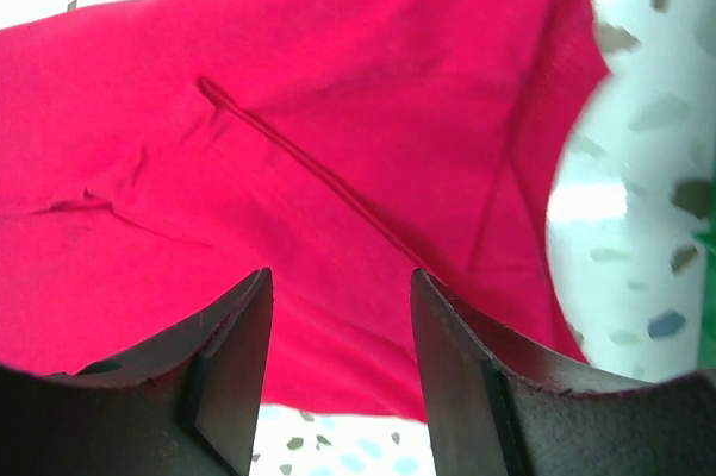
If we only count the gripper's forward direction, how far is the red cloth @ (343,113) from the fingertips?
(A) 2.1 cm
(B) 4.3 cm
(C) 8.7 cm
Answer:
C
